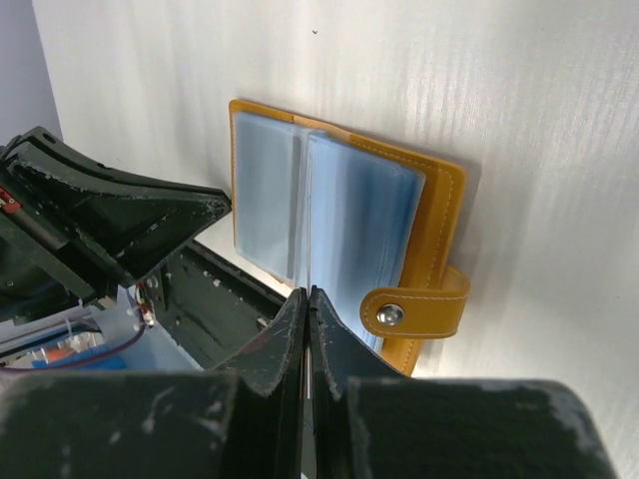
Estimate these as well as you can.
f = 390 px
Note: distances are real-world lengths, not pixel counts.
From the spot at column 271, row 109 to the spot at column 504, row 228 it is 14cm.
The Euclidean distance from the spot at column 10, row 308 to the spot at column 618, row 411 measures 30cm.
distance from the spot at column 300, row 266 to the spot at column 625, row 254 is roughly 15cm
From where the picture was taken, the spot at column 10, row 308 is about 23cm away.
Comparing the spot at column 504, row 228 and the spot at column 271, row 109, the more distant object is the spot at column 271, row 109.
